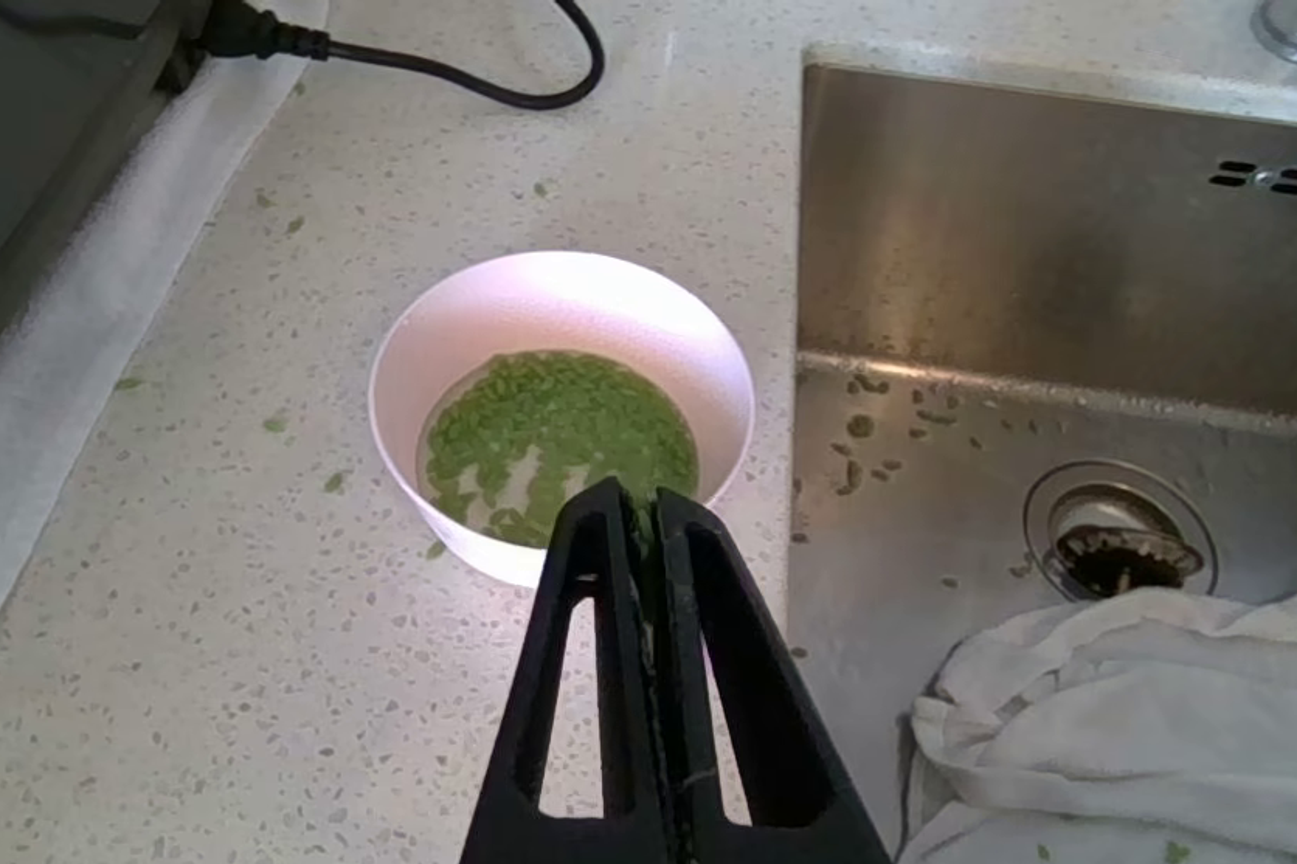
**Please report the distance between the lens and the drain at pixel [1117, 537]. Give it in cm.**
Looks like 60.2 centimetres.

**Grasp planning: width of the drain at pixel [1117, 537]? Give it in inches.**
Around 4.5 inches across.

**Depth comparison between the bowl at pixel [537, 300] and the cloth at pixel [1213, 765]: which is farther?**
The cloth is the more distant one.

